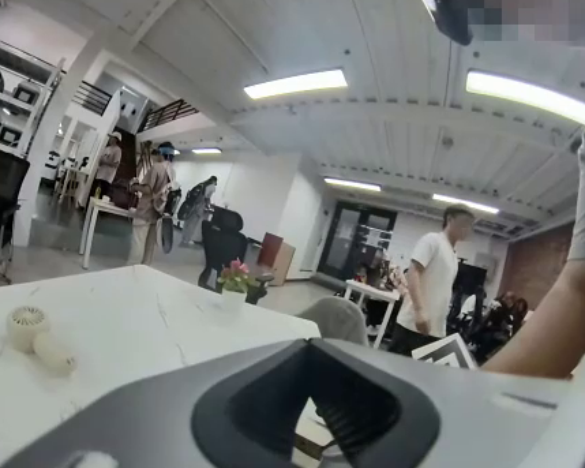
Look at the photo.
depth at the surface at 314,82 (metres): 1.68
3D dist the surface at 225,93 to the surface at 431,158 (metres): 3.44
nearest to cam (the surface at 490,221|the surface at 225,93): surface at 225,93
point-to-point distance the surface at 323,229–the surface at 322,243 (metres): 0.35
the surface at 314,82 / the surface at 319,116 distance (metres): 0.85
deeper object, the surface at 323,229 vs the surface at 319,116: surface at 323,229
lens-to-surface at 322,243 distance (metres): 5.16
